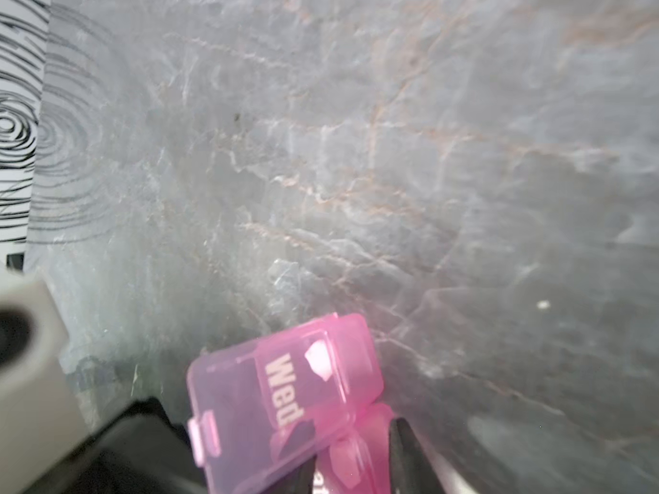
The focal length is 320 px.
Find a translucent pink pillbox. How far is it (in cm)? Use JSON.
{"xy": [281, 392], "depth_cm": 7.8}
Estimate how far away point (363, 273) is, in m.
0.11
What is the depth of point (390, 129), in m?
0.10
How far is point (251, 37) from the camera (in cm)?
14.3
